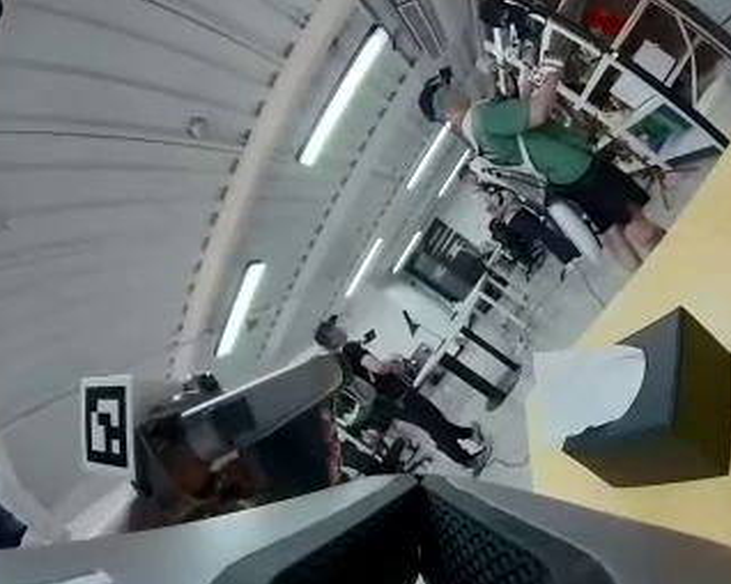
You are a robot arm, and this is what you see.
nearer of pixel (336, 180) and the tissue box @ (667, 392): the tissue box @ (667, 392)
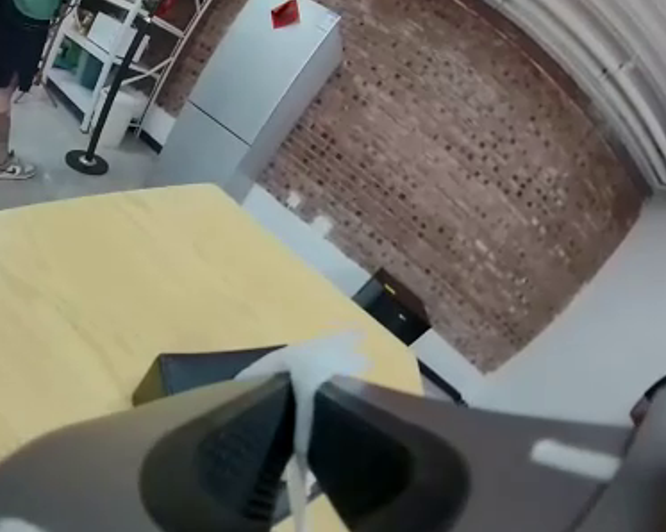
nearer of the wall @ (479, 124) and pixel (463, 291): the wall @ (479, 124)
